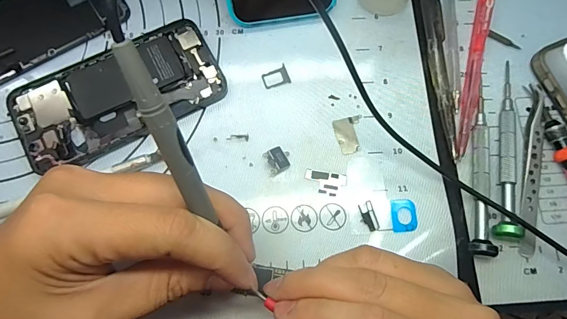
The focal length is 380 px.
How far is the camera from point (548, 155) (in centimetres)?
25.3

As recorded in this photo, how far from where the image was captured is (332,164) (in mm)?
247

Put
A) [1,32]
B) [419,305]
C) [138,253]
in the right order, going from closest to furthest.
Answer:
[138,253], [419,305], [1,32]

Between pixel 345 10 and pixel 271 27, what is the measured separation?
56 millimetres

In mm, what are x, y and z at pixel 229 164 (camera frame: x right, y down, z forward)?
(-35, 3, 245)

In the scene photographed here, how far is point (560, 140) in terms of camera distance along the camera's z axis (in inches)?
9.63

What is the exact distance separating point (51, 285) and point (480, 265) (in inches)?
8.99

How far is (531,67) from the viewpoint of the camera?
0.265m

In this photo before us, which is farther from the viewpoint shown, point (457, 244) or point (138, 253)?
point (457, 244)

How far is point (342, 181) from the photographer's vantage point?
24.5 centimetres

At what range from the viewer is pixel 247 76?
10.23 inches

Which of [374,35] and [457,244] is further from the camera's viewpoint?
[374,35]

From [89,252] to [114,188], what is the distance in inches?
1.19

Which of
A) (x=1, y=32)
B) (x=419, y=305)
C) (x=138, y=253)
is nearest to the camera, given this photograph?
(x=138, y=253)

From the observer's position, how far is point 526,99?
263mm

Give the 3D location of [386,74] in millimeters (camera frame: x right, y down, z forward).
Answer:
(72, -60, 265)

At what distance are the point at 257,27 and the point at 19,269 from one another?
0.204m

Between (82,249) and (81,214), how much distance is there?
1.3 centimetres

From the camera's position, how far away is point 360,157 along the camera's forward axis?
249 mm

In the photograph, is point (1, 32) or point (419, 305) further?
point (1, 32)

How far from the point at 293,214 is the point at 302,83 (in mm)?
90

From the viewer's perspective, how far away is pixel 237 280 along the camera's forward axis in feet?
0.541

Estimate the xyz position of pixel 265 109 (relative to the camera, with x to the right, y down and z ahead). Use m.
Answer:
(-0.012, -0.034, 0.255)
